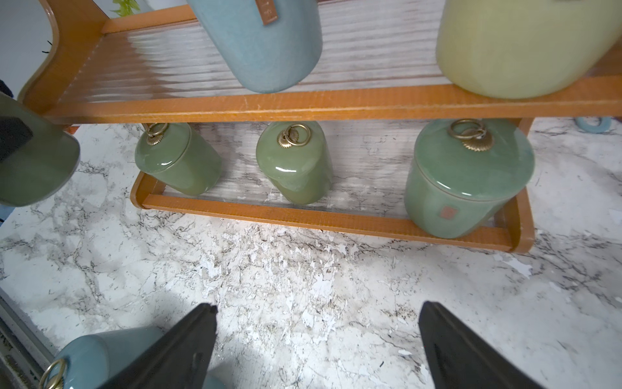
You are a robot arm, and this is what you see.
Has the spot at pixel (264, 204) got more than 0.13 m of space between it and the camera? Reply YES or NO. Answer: YES
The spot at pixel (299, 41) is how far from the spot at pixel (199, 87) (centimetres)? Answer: About 10.7 cm
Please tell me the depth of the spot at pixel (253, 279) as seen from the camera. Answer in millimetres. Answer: About 275 mm
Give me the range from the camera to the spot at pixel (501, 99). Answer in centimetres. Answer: About 11.9 cm
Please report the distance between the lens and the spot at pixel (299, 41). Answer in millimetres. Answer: About 138 mm
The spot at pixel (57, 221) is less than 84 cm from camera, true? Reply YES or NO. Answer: YES
